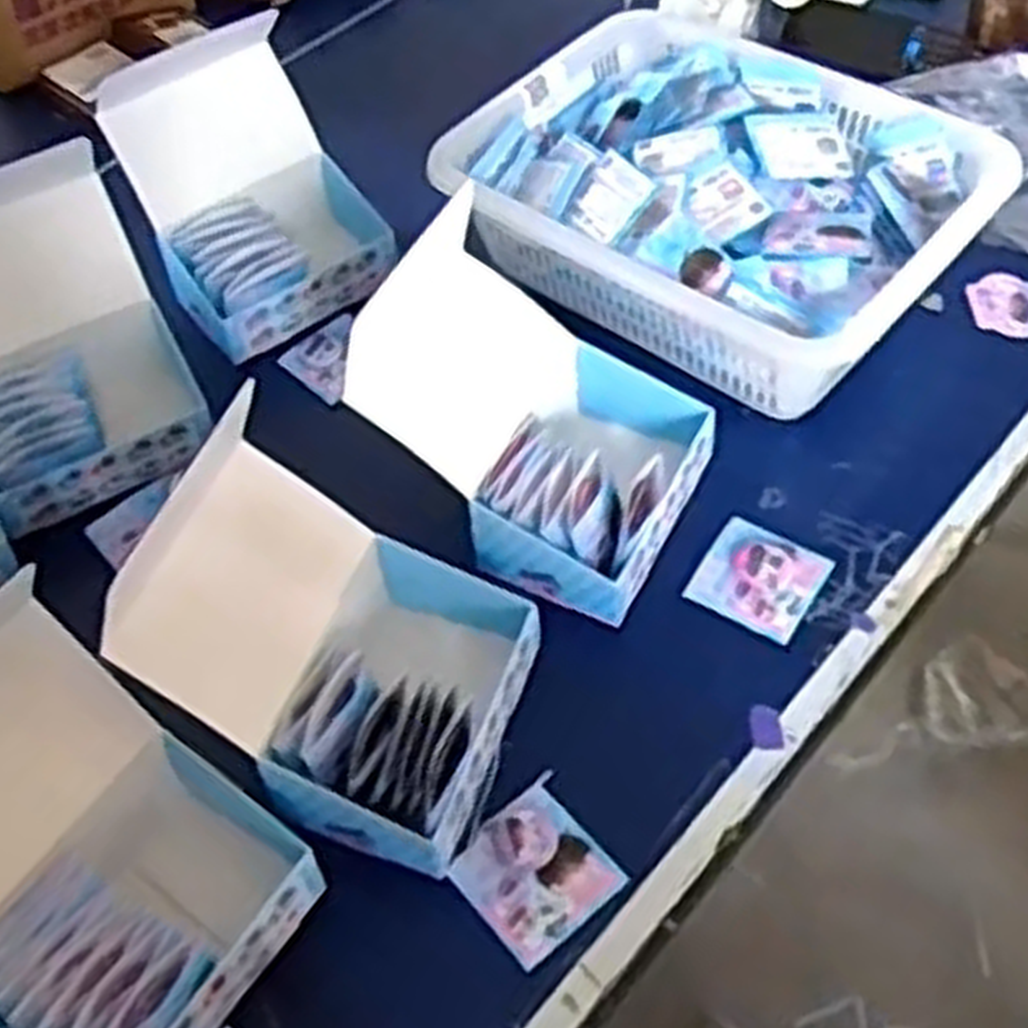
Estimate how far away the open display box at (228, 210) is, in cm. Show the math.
Endpoints: (168, 49), (313, 326)
Real size ≈ 23.1 cm
Size in the image = √((313 − 168)² + (326 − 49)²) = 313 px
Focal length ≈ 1280 px
Depth = focal length × real size / size in the image = 1280 × 23.1 / 313 = 94.5 cm
